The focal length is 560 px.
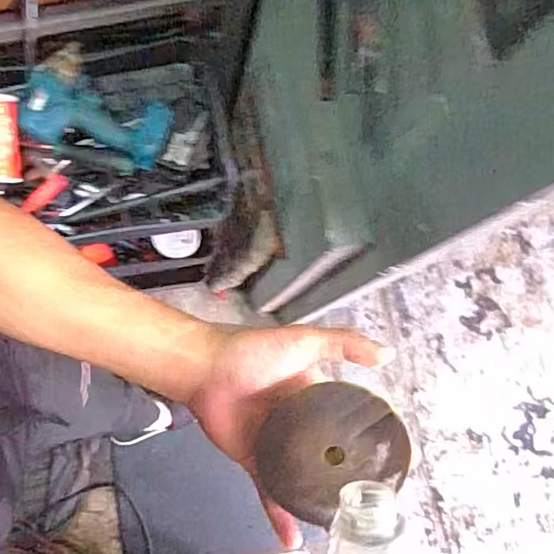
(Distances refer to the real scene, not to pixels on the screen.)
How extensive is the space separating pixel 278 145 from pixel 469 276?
0.796 metres

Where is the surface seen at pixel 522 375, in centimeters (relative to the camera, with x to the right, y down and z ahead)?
(61.1, 25.9, 150.2)

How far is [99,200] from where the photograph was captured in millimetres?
799

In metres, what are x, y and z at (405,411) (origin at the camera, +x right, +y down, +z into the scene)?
(0.311, 0.346, 1.450)

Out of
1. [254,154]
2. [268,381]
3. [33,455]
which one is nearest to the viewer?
[268,381]

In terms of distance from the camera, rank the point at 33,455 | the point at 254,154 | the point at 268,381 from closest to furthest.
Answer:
the point at 268,381, the point at 254,154, the point at 33,455

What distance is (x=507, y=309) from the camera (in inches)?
60.56

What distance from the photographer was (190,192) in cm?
79.8

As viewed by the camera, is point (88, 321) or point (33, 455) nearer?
point (88, 321)

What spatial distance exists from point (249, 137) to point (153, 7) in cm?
26.1

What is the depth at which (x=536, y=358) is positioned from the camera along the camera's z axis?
4.987 feet

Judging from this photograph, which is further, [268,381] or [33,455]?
[33,455]

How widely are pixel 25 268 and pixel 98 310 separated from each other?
0.185 feet

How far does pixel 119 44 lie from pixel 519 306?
3.947ft

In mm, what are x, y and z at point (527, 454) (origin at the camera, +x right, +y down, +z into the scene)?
(609, 449, 1465)

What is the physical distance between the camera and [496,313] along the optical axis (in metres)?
1.530

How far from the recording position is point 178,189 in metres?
0.789

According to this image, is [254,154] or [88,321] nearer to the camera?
[88,321]

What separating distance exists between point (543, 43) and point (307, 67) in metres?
0.499

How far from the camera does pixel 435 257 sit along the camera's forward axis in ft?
5.024

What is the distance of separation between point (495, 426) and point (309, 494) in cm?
123.4

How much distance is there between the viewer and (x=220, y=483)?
1.269m

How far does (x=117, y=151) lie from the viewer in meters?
0.762
